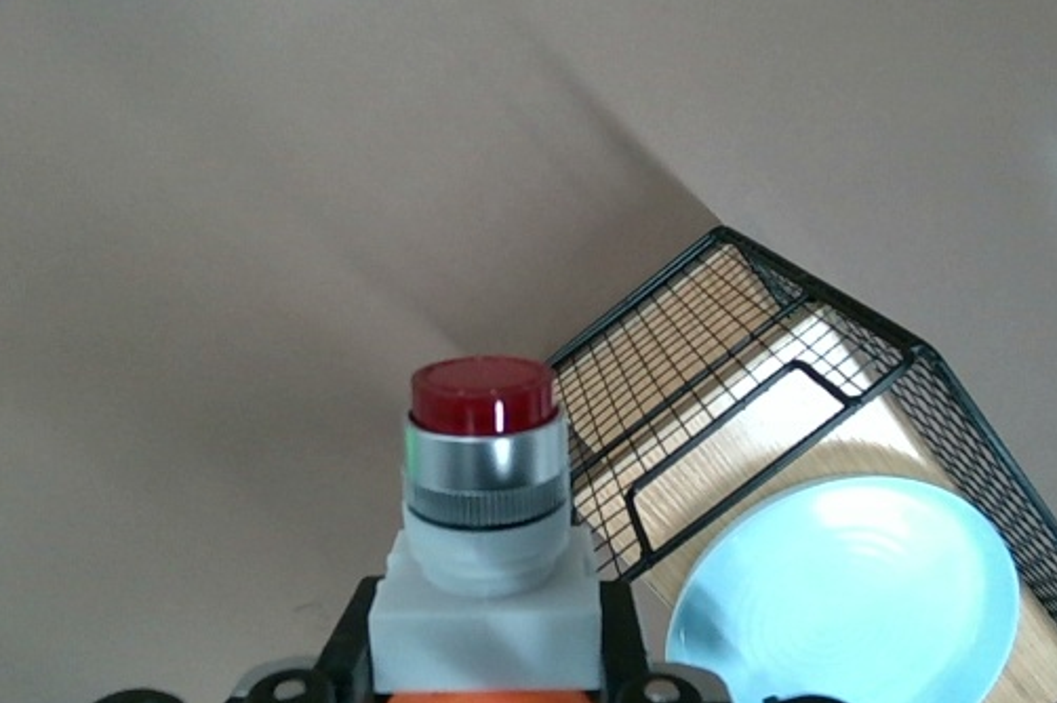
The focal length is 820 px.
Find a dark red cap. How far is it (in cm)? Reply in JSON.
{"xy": [485, 394], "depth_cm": 12.9}
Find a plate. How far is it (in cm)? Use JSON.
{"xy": [860, 590], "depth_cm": 42.3}
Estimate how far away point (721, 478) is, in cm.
39.6
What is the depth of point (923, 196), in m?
0.525
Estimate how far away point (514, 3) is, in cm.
47.1
